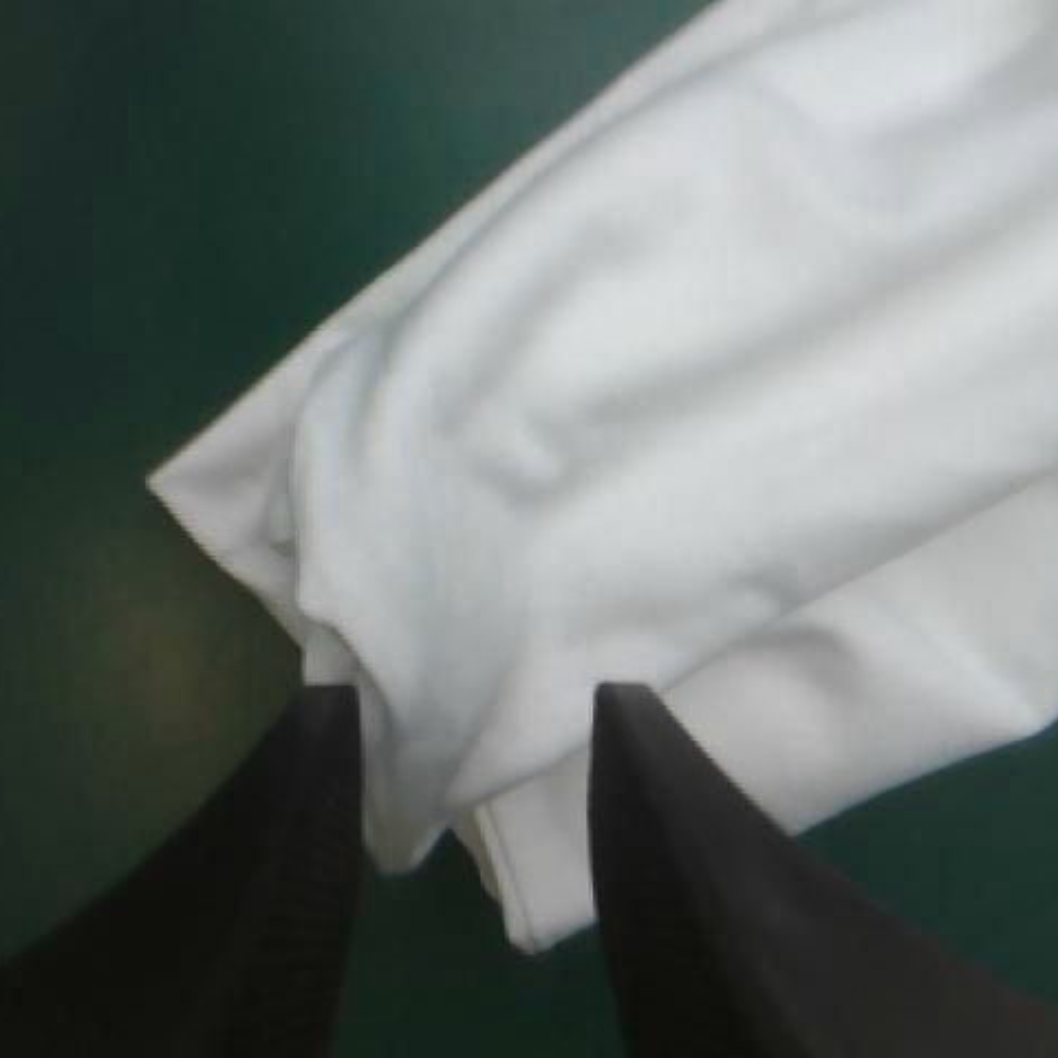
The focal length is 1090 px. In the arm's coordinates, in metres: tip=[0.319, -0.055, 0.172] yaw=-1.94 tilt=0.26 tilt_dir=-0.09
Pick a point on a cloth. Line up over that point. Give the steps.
Cloth: pixel (664, 391)
Going straight down, the gripper lands at: (506, 628)
Offset right in the image ≈ 0.026 m
Offset up in the image ≈ 0.037 m
Image right, in the arm's axes = (cos(yaw), sin(yaw)) = (cos(-1.94), sin(-1.94)) = (-0.361, -0.933)
Image up, in the arm's axes = (-sin(yaw), cos(yaw)) = (0.933, -0.361)
Move = offset right · image right + offset up · image up = 0.026 · (-0.361, -0.933) + 0.037 · (0.933, -0.361) = (0.025, -0.038) m
Target = tip + move = (0.319, -0.055) + (0.025, -0.038) = (0.344, -0.093) m
Distance to move = √(0.025² + (-0.038)²) = 0.045 m
Lined up to begin with (within 0.02 m)? 0.045 ≥ 0.02, so no
